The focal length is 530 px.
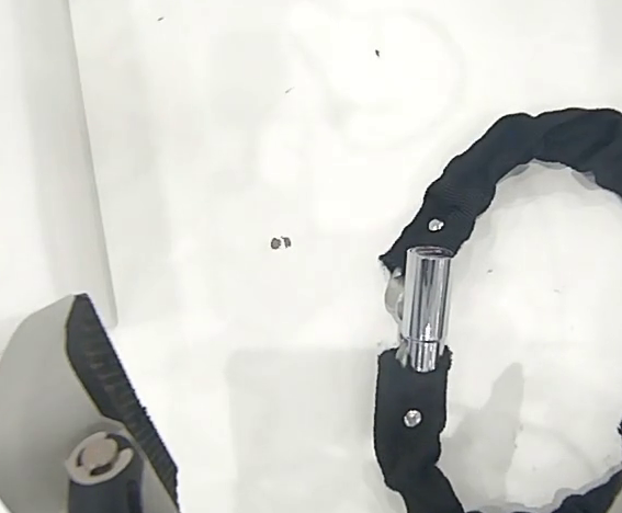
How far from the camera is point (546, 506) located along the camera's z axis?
0.201 meters

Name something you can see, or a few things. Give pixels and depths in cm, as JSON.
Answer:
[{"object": "lock", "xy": [422, 308], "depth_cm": 19.8}]

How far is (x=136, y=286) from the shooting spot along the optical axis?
256 millimetres

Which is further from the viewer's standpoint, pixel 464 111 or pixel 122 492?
pixel 464 111

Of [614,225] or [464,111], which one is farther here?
[464,111]

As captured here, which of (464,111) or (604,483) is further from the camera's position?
(464,111)

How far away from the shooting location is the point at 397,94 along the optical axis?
258mm

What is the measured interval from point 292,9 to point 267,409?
0.645 ft

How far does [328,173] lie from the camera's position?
0.834 ft

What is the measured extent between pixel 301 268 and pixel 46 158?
0.117 metres

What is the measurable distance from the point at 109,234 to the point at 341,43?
145 millimetres

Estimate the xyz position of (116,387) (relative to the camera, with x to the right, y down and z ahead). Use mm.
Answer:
(-36, 25, 102)

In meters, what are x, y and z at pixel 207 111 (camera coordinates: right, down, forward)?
(-0.049, -0.070, 0.272)

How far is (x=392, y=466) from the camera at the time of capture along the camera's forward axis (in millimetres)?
199

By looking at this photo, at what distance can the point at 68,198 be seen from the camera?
0.819 ft

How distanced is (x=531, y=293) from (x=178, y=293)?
161 mm

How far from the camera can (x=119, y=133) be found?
278 mm

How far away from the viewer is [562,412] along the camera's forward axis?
20.9cm
